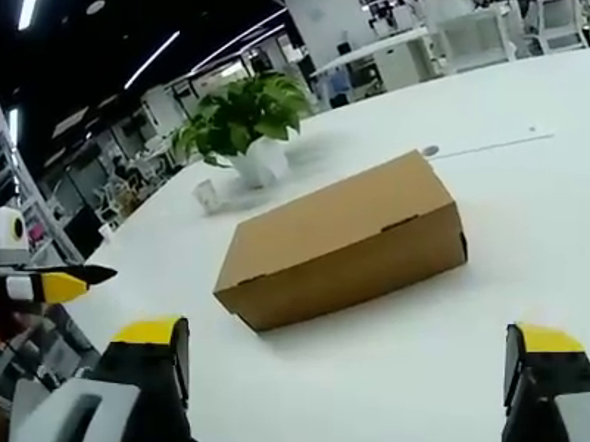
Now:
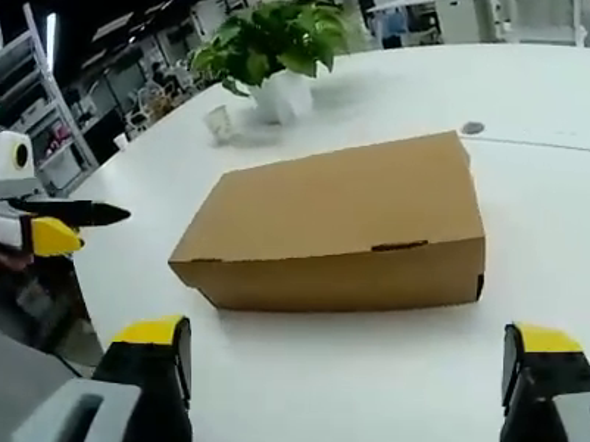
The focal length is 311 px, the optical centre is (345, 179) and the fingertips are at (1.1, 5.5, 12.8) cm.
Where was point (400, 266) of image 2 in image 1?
[401, 243]
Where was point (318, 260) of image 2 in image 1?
[340, 252]
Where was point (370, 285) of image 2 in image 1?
[379, 269]
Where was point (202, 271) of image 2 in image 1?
[241, 296]
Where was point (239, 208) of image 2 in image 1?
[260, 241]
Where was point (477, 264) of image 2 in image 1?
[456, 225]
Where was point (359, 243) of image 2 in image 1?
[369, 232]
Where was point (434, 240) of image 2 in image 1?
[422, 213]
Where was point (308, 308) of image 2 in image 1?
[334, 307]
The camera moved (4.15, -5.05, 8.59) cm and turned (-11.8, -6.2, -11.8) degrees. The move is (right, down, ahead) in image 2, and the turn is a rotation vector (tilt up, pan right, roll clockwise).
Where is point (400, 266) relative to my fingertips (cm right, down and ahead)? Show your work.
Match in image 1: (401, 243)
Lens distortion: small
With the camera's turn undone = (401, 243) rotated by (11.8, 6.2, 11.8) degrees = (427, 193)
Shift in y = 193 - 266 = -73 px
Pixels from centre = 193 - 179 = 14 px
Depth = (focal length * move down - pixels from centre * move ahead) / shift = (311 * (-5.05) - 14 * 8.59) / (-73) = (-1570.55 - 120.26) / (-73) = -1690.81 / (-73) = 23.2 cm
Right of the camera ~ 4.3 cm
Down from the camera ~ 6.7 cm
Offset = (right, down, depth) - fingertips = (4.3, 6.7, 23.2) - (1.1, 5.5, 12.8) = (3.2, 1.2, 10.4) cm
Between the fingers? no
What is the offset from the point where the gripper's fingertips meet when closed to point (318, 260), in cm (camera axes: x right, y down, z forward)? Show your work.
Match in image 1: (340, 252)
Lens distortion: small
With the camera's turn undone = (340, 252) rotated by (11.8, 6.2, 11.8) degrees = (365, 188)
Shift in y = 188 - 260 = -72 px
Pixels from centre = 188 - 179 = 9 px
Depth = (focal length * move down - pixels from centre * move ahead) / shift = (311 * (-5.05) - 9 * 8.59) / (-72) = (-1570.55 - 77.31) / (-72) = -1647.86 / (-72) = 22.9 cm
Right of the camera ~ -2.1 cm
Down from the camera ~ 6.1 cm
Offset = (right, down, depth) - fingertips = (-2.1, 6.1, 22.9) - (1.1, 5.5, 12.8) = (-3.2, 0.6, 10.1) cm
Between the fingers? no
